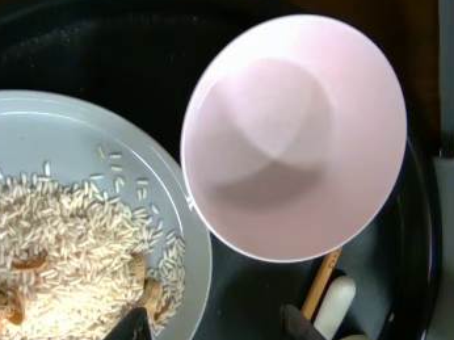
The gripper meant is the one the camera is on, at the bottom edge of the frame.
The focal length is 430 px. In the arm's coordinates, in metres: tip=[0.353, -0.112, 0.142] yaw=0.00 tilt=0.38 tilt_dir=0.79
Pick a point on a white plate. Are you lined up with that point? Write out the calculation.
White plate: pixel (16, 130)
Where the gripper would land: (143, 190)
Error right in the picture ≈ -0.061 m
Error up in the picture ≈ 0.034 m
Picture right, in the arm's axes = (cos(yaw), sin(yaw)) = (cos(0.00), sin(0.00)) = (1.000, 0.000)
Picture up, in the arm's axes = (-sin(yaw), cos(yaw)) = (0.000, 1.000)
Move = error right × picture right + error up × picture up = -0.061 × (1.000, 0.000) + 0.034 × (0.000, 1.000) = (-0.061, 0.034) m
Target = tip + move = (0.353, -0.112) + (-0.061, 0.034) = (0.292, -0.078) m
Distance to move = √((-0.061)² + 0.034²) = 0.070 m
Lined up (within 0.02 m)? 0.070 ≥ 0.02, so no
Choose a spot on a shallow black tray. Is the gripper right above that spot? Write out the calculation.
Shallow black tray: pixel (113, 43)
Where the gripper would land: (143, 190)
Error right in the picture ≈ -0.014 m
Error up in the picture ≈ 0.077 m
Picture right, in the arm's axes = (cos(yaw), sin(yaw)) = (cos(0.00), sin(0.00)) = (1.000, 0.000)
Picture up, in the arm's axes = (-sin(yaw), cos(yaw)) = (0.000, 1.000)
Move = error right × picture right + error up × picture up = -0.014 × (1.000, 0.000) + 0.077 × (0.000, 1.000) = (-0.014, 0.077) m
Target = tip + move = (0.353, -0.112) + (-0.014, 0.077) = (0.339, -0.035) m
Distance to move = √((-0.014)² + 0.077²) = 0.078 m
Lined up (within 0.02 m)? 0.078 ≥ 0.02, so no
